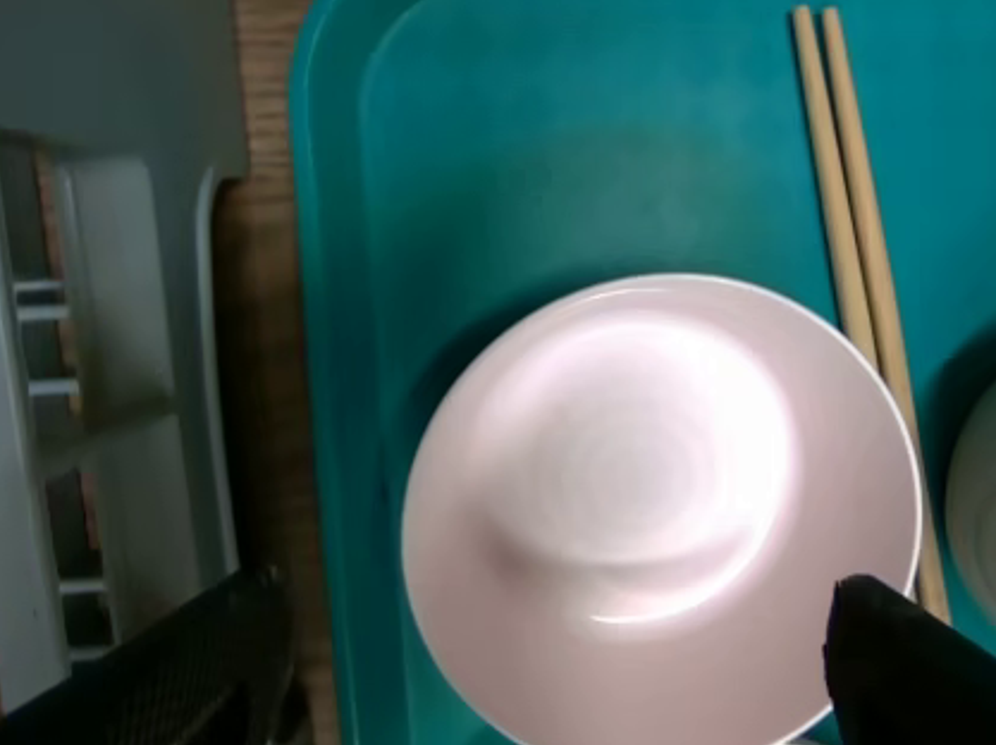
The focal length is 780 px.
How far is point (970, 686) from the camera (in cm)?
6.7
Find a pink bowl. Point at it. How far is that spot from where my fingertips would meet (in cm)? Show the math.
Where the fingertips would meet: at (555, 607), depth ≈ 9.5 cm
Pink bowl: at (660, 507), depth ≈ 22.1 cm
Forward = object depth − fingertip depth = 22.1 − 9.5 = 12.6 cm
Right of the fingertips ≈ 2.9 cm
Down from the fingertips ≈ 1.6 cm
Total distance = √(forward² + right² + down²) = √(12.6² + 2.9² + 1.6²) = 13.0 cm
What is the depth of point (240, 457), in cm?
21.4
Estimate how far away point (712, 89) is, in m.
0.210
